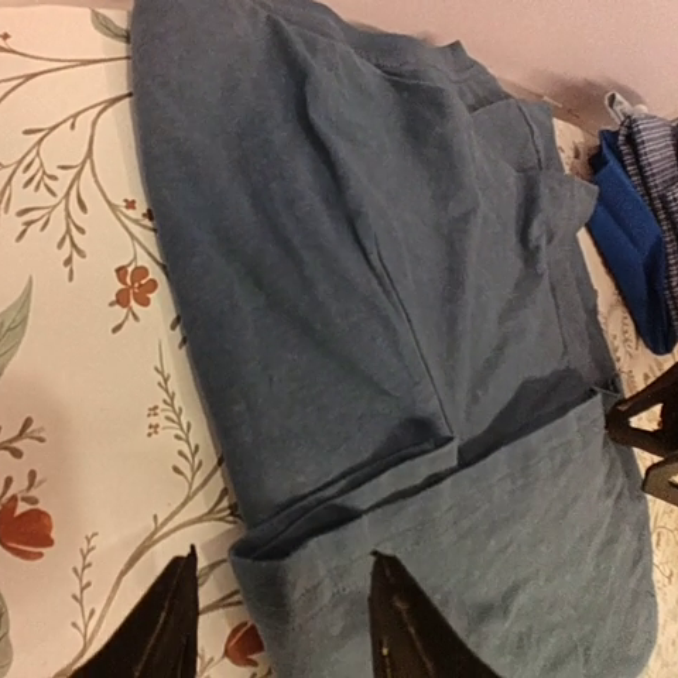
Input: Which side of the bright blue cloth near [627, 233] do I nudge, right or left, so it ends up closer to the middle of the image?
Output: right
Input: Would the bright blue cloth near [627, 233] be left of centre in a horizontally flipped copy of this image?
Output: yes
